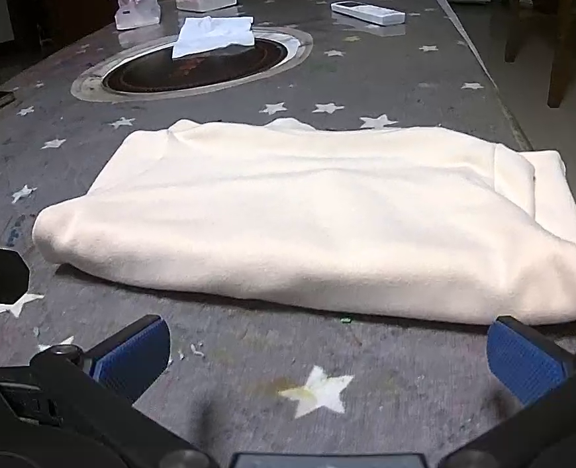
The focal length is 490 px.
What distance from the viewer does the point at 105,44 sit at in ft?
2.49

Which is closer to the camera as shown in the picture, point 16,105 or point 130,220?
point 130,220

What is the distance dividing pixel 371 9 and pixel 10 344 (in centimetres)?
67.6

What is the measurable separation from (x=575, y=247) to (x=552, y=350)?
3.84 inches

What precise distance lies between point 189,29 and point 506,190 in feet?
1.97

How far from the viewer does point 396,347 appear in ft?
0.64

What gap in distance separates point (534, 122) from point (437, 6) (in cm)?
138.8

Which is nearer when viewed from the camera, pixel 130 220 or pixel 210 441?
pixel 210 441

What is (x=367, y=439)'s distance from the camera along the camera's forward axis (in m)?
0.16

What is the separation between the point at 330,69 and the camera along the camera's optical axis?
0.49 m

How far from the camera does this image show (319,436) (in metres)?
0.17

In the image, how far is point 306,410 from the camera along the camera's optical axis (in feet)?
0.58

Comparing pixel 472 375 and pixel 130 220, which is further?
pixel 130 220

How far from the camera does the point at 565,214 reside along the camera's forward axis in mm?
232

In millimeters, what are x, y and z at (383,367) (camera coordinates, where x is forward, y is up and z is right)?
(187, -53, 37)

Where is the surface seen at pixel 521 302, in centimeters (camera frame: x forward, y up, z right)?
(17.9, -2.9, 9.2)

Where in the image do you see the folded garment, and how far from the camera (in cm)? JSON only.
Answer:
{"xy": [322, 213], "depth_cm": 23.4}

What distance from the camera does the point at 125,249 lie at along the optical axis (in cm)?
22.6
